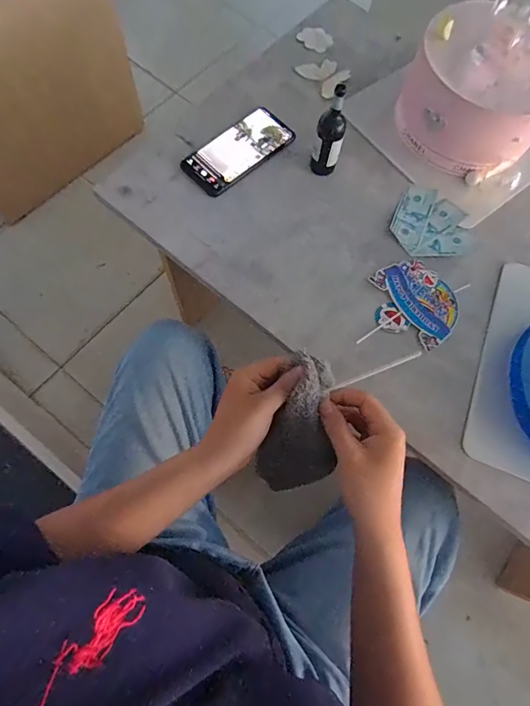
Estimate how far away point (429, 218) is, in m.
0.532
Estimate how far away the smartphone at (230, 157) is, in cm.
55.0
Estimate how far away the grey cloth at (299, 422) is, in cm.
33.4
